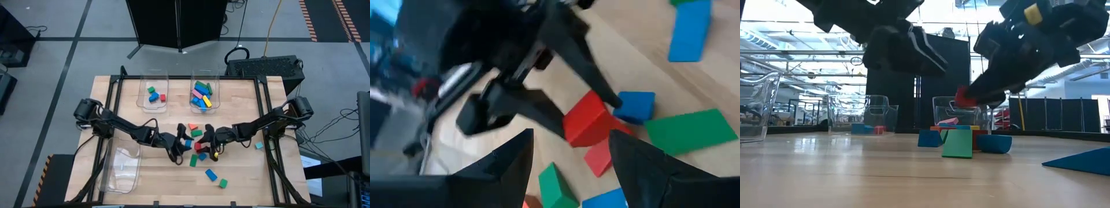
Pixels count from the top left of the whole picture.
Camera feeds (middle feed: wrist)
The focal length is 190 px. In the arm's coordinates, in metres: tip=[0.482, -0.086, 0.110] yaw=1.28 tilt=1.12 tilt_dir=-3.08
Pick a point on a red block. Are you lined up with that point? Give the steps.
Red block: at (585, 119)
Where the gripper would land if lowered vertically: (633, 182)
Offset right in the image ≈ 0.002 m
Offset up in the image ≈ 0.021 m
Image right, in the arm's axes = (cos(yaw), sin(yaw)) = (cos(1.28), sin(1.28)) = (0.287, 0.958)
Image up, in the arm's axes = (-sin(yaw), cos(yaw)) = (-0.958, 0.287)
Move = offset right × image right + offset up × image up = 0.002 × (0.287, 0.958) + 0.021 × (-0.958, 0.287) = (-0.020, 0.008) m
Goal = tip + move = (0.482, -0.086) + (-0.020, 0.008) = (0.462, -0.078) m
Distance to move = √((-0.020)² + 0.008²) = 0.022 m
Lined up (within 0.02 m)? 0.022 ≥ 0.02, so no
